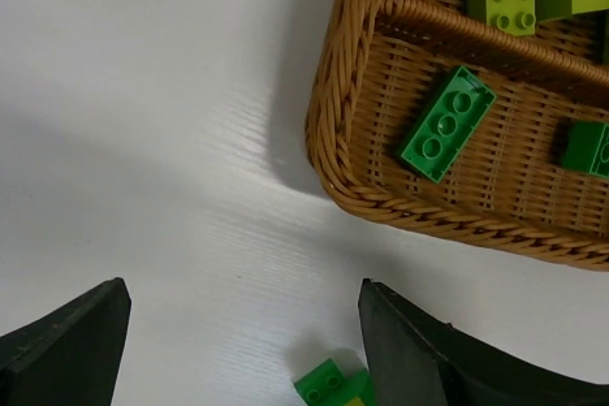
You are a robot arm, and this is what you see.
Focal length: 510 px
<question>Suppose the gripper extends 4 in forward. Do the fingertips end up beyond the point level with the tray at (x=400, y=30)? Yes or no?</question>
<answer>no</answer>
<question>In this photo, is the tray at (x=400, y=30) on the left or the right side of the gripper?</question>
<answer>right</answer>
